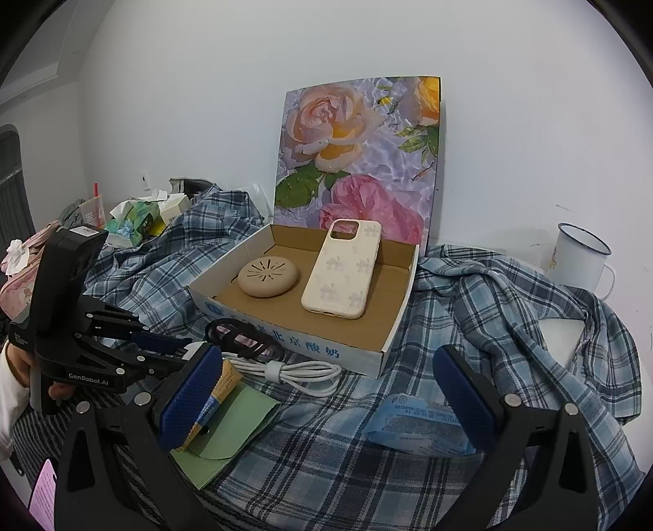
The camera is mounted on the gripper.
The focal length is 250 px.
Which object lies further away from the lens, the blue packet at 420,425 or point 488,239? Point 488,239
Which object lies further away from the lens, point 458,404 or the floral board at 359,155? The floral board at 359,155
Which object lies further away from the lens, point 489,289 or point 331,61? Point 331,61
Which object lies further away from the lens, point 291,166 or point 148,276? Point 291,166
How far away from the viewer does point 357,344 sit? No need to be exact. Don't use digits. Two hundred thirty-nine millimetres
